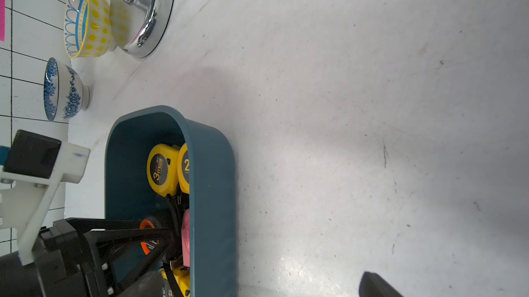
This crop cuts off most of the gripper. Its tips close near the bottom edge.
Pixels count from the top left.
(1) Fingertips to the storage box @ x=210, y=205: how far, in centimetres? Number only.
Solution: 9.6
